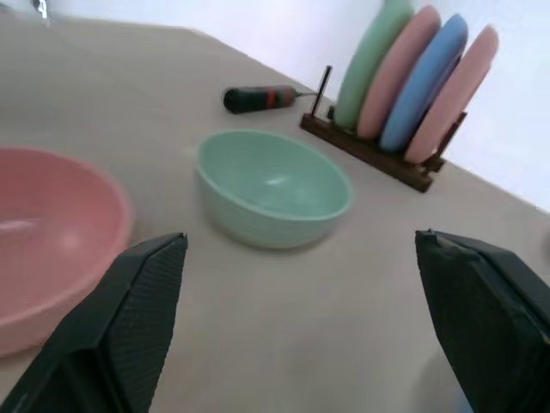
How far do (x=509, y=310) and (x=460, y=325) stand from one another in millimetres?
17

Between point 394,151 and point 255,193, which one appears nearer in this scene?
point 255,193

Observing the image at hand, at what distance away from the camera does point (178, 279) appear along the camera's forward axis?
9.2 cm

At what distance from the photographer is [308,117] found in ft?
1.70

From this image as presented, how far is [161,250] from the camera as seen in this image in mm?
82

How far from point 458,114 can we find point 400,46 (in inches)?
4.28

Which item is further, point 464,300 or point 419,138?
point 419,138

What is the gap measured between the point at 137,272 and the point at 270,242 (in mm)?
193

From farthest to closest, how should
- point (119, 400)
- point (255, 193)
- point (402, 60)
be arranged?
point (402, 60), point (255, 193), point (119, 400)

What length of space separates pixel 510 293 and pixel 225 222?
0.20m

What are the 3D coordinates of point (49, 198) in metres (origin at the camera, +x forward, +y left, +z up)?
(0.218, 0.143, 0.005)

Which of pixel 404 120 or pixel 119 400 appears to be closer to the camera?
pixel 119 400

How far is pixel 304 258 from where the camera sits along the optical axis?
280 millimetres

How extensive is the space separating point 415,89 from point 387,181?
12.2 cm

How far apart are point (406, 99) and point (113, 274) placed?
1.429 ft

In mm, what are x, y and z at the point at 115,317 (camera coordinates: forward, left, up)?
(59, 27, -20)

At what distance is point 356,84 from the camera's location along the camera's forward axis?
0.45 m

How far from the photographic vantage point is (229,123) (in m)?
0.47

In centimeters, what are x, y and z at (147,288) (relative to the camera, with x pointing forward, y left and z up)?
(7.2, 2.6, -1.7)

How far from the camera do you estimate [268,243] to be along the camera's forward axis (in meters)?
0.26

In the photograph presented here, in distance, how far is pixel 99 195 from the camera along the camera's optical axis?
0.715ft

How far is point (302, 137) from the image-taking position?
497 mm

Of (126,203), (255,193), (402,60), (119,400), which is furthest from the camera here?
(402,60)
